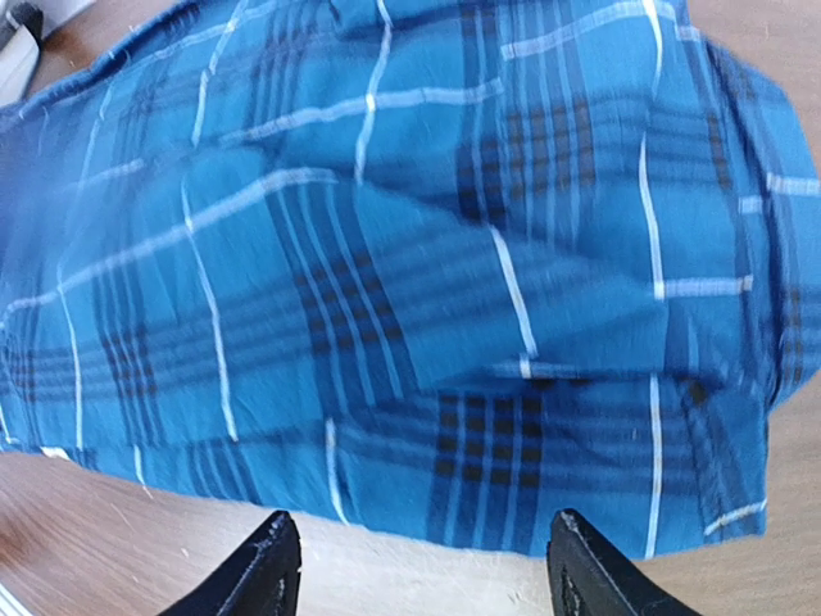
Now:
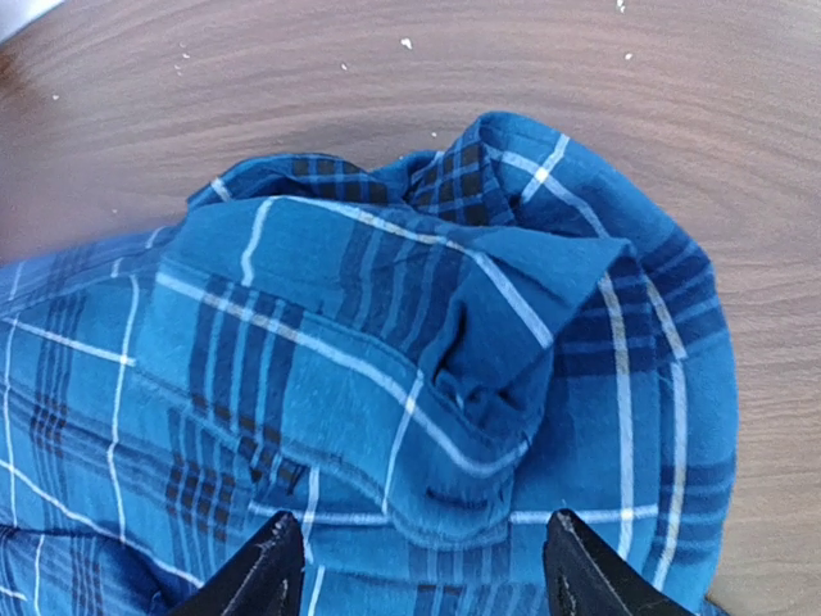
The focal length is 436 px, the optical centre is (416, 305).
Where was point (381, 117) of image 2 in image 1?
out of view
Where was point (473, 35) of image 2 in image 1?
out of view
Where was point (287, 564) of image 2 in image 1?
on the gripper
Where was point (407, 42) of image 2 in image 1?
out of view
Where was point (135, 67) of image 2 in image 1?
out of view
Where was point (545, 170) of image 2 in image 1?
out of view
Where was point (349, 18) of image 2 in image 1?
out of view
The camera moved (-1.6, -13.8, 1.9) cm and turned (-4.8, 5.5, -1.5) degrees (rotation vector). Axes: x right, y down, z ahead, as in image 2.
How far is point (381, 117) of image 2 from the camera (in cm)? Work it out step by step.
Match in image 1: out of view, so can't triangulate
Estimated depth ≈ 18.1 cm
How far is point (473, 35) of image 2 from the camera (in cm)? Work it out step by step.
Match in image 1: out of view, so can't triangulate
Estimated depth ≈ 17.8 cm
